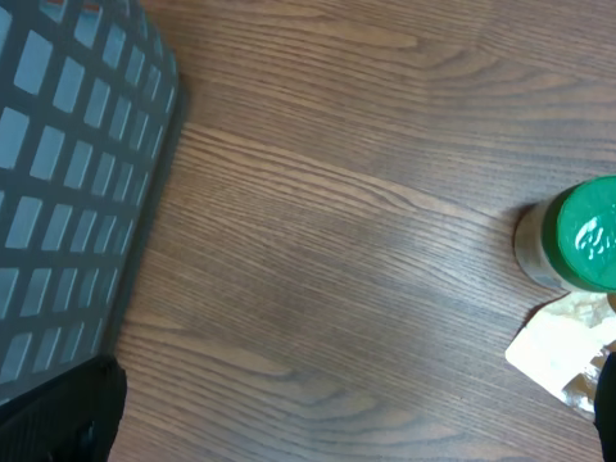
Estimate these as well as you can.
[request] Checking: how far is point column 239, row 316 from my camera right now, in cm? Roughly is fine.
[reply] About 34 cm.
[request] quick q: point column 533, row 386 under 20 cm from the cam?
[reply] No.
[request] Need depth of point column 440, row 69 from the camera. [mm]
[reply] About 328 mm.
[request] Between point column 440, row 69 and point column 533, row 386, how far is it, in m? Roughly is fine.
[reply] About 0.25 m.
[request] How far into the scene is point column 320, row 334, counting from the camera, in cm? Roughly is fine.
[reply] About 32 cm.
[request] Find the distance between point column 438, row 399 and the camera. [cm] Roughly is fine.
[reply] About 30 cm.
